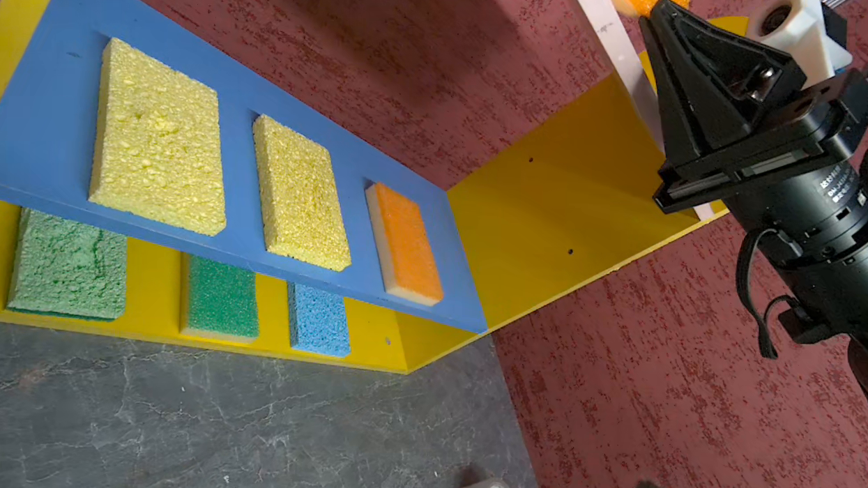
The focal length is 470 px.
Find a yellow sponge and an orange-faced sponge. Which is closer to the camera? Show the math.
Yellow sponge: at (155, 157), depth ≈ 29.6 cm
Orange-faced sponge: at (411, 277), depth ≈ 45.3 cm
Comparison: 29.6 < 45.3
Closer to the camera: yellow sponge
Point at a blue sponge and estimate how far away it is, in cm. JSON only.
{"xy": [318, 321], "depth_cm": 53.2}
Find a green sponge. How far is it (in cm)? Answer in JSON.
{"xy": [67, 279], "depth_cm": 34.7}
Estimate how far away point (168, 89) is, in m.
0.331
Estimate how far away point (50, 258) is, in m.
0.344
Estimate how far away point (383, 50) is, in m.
0.630
